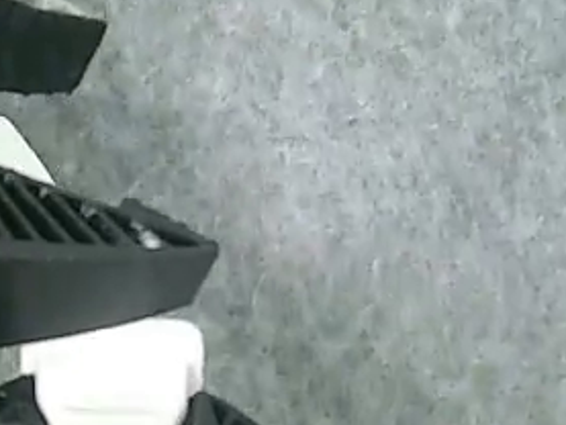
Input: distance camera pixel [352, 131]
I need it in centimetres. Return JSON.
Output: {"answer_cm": 32}
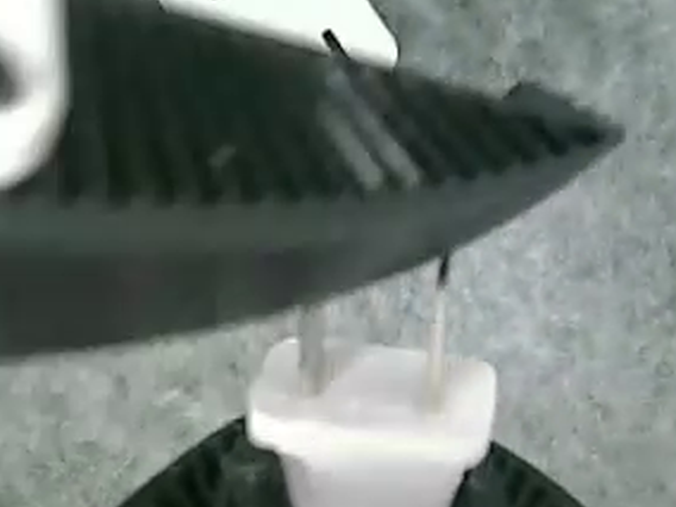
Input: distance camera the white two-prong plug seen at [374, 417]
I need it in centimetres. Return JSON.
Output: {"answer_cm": 12}
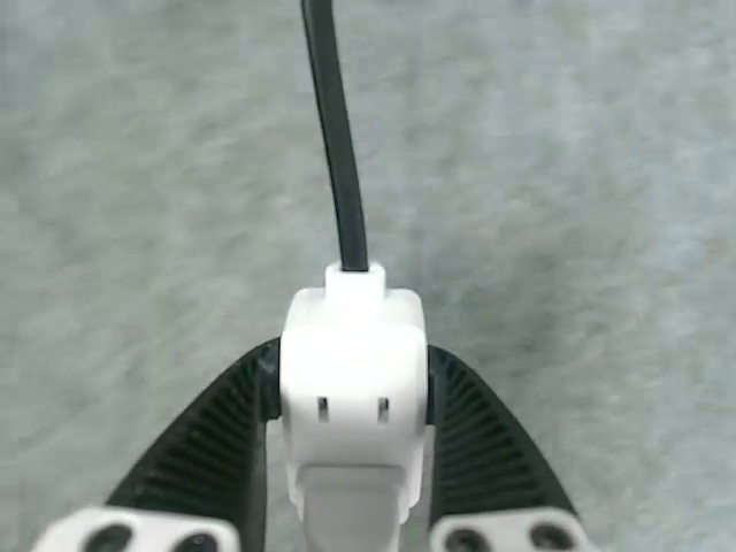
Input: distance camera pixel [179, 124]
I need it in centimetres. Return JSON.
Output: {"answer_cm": 18}
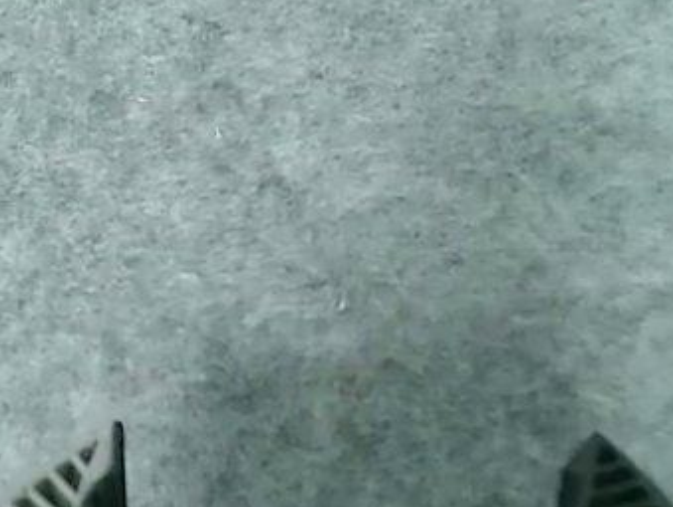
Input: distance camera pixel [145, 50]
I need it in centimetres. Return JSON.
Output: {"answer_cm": 17}
